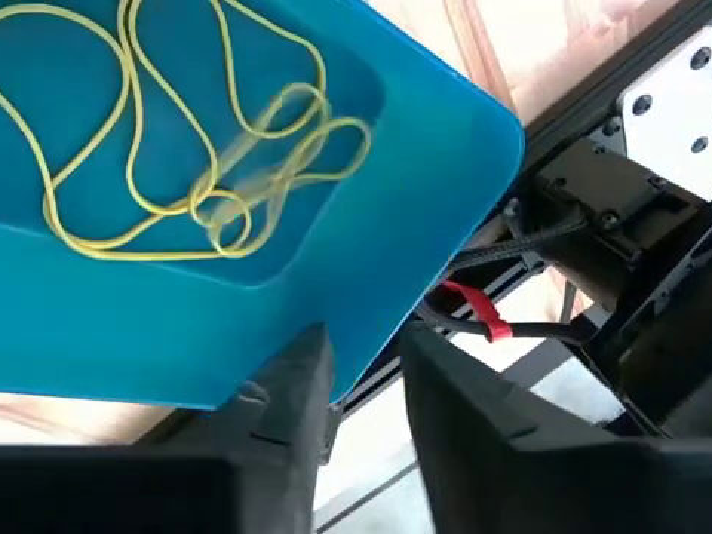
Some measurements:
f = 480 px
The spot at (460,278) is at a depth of 258 mm.
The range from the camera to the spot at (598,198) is 193 mm.
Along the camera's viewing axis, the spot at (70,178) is 162 mm out.
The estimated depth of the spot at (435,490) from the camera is 84 mm.
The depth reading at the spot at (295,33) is 163 mm.
